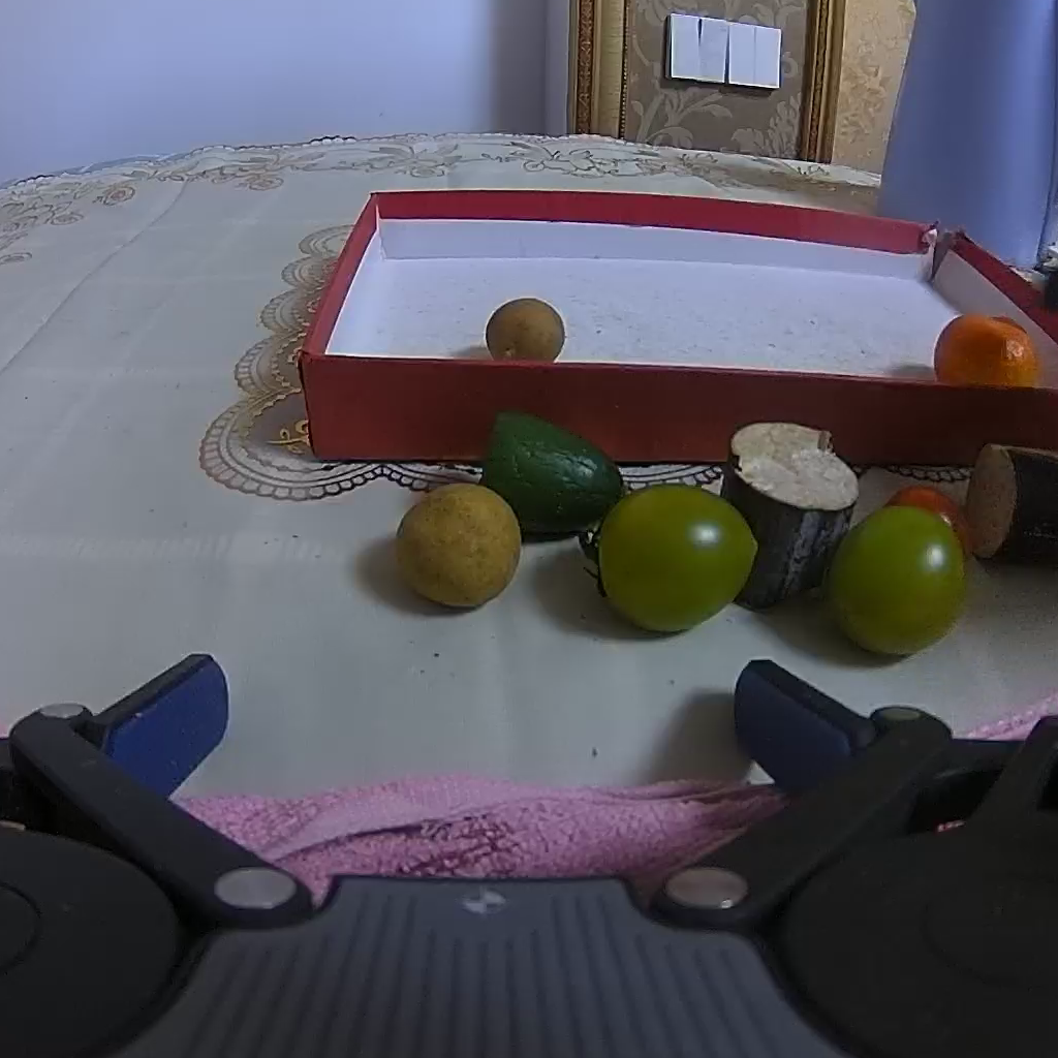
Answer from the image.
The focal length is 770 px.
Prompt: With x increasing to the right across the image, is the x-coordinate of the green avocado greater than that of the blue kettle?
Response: No

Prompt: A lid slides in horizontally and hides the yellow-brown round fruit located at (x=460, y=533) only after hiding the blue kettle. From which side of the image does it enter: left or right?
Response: Right

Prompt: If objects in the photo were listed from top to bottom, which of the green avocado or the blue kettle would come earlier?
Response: The blue kettle

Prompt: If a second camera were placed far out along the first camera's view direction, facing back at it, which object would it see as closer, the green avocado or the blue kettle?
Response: The blue kettle

